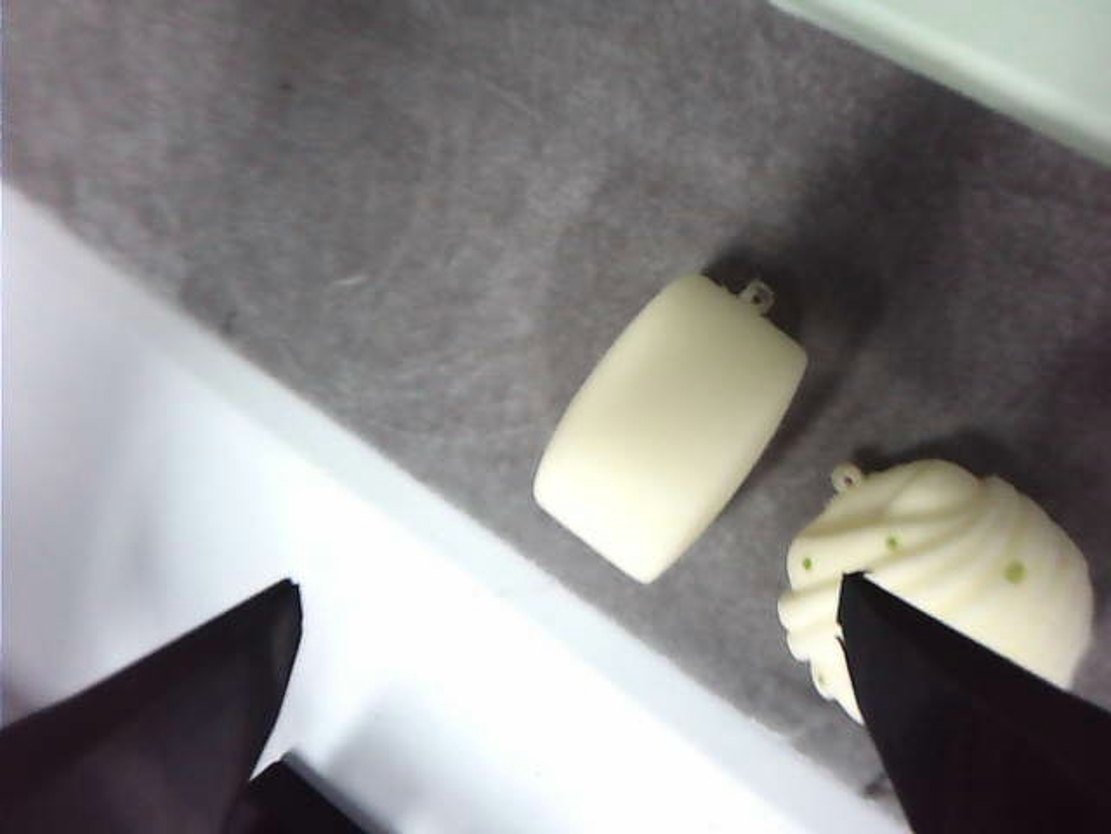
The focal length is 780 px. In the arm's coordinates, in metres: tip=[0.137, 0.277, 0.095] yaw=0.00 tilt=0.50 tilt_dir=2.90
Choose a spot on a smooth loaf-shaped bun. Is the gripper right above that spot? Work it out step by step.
Smooth loaf-shaped bun: at (677, 412)
Spot straight below the gripper: (656, 528)
Gap right in the picture: about 0.002 m
Gap up in the picture: about 0.022 m
Picture right, in the arm's axes = (cos(yaw), sin(yaw)) = (cos(0.00), sin(0.00)) = (1.000, 0.000)
Picture up, in the arm's axes = (-sin(yaw), cos(yaw)) = (0.000, 1.000)
Move = gap right * picture right + gap up * picture up = 0.002 * (1.000, 0.000) + 0.022 * (0.000, 1.000) = (0.002, 0.022) m
Goal = tip + move = (0.137, 0.277) + (0.002, 0.022) = (0.139, 0.299) m
Distance to move = sqrt(0.002^2 + 0.022^2) = 0.022 m
Lined up (within 0.02 m)? 0.022 >= 0.02, so no
